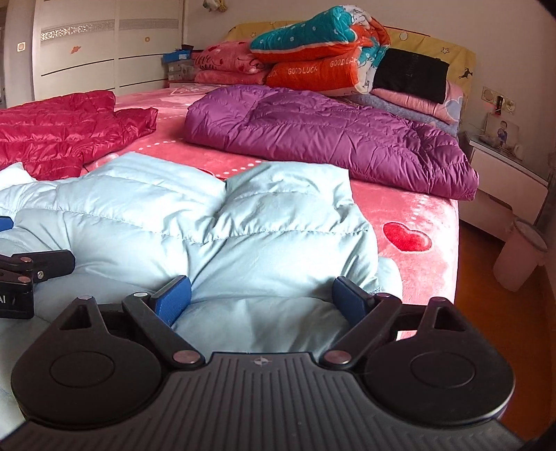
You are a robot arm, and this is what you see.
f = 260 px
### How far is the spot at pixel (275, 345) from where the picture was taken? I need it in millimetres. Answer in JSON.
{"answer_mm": 101}

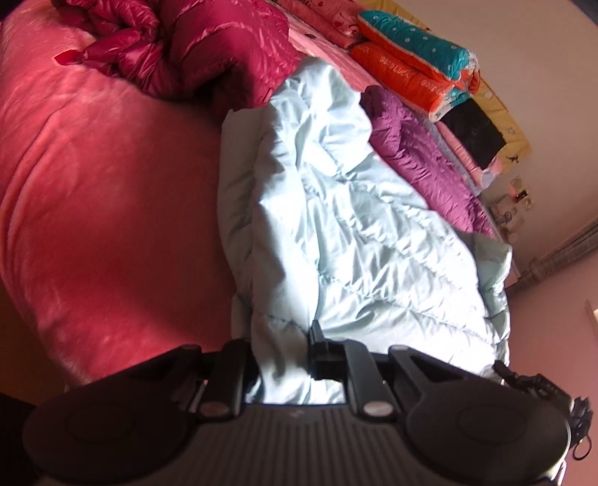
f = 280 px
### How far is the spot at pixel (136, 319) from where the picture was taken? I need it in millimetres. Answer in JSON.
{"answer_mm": 135}

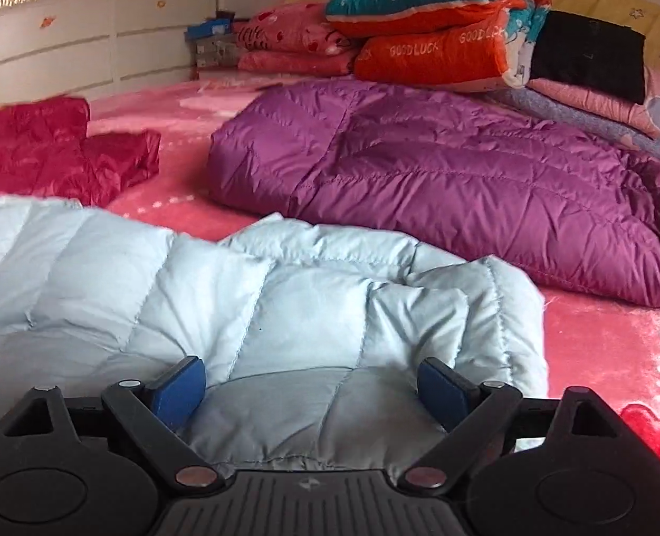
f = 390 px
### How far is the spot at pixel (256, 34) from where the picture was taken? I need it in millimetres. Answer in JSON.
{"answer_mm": 1441}

